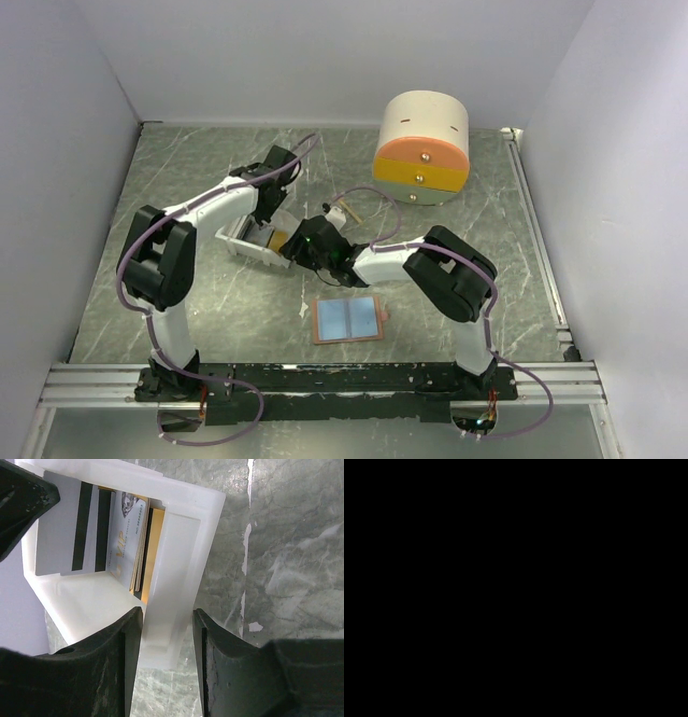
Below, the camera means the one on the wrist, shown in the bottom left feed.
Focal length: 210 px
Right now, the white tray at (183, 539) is 2 inches from the gripper tips.
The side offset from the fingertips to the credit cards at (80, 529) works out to 3 inches left.
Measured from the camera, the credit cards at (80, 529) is 8 inches away.
